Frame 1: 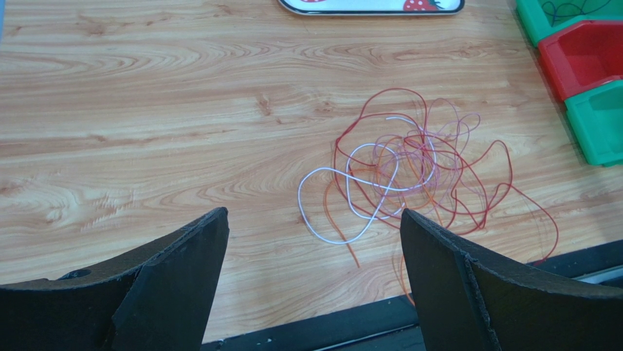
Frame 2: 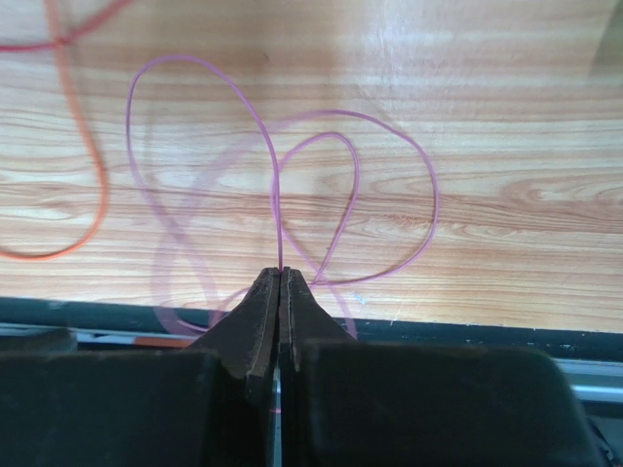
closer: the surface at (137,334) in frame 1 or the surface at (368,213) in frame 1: the surface at (137,334) in frame 1
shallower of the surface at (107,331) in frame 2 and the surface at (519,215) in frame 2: the surface at (519,215) in frame 2
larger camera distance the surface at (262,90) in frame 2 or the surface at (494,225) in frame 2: the surface at (494,225) in frame 2
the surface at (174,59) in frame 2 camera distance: 15.5 centimeters
